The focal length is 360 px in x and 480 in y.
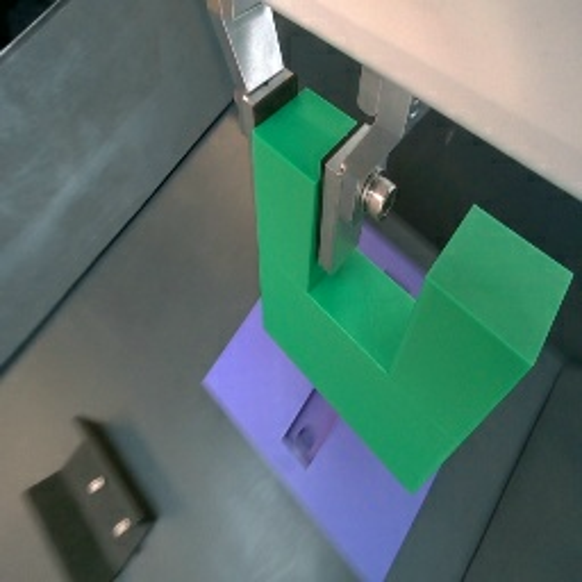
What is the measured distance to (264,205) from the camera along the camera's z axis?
142mm

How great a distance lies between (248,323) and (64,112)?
0.340m

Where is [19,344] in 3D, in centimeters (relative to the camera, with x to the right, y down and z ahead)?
(-36.1, 5.5, 47.8)

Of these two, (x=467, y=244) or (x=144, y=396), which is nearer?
(x=467, y=244)

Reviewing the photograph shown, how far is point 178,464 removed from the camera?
1.376ft

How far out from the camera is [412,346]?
116 mm

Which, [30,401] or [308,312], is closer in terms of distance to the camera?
[308,312]

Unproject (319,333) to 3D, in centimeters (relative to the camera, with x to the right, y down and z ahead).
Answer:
(1.5, 1.4, 15.8)

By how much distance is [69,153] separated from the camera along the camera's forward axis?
48.3cm

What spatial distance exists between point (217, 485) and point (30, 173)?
0.390 metres

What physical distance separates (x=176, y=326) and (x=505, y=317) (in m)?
0.432

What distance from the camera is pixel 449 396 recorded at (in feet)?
0.375

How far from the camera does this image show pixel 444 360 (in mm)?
108

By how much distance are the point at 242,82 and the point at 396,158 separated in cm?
35.9

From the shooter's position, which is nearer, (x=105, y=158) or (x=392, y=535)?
(x=392, y=535)

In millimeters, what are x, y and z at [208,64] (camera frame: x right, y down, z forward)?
(-120, -266, 554)

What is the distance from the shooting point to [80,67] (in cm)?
48.0

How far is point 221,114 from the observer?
0.574 meters

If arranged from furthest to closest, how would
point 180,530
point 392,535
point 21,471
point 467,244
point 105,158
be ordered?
point 105,158
point 21,471
point 180,530
point 392,535
point 467,244

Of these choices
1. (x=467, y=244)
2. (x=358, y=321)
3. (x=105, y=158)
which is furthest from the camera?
(x=105, y=158)

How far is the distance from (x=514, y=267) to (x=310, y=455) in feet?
1.021

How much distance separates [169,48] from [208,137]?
4.27 inches

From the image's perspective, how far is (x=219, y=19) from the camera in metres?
0.115
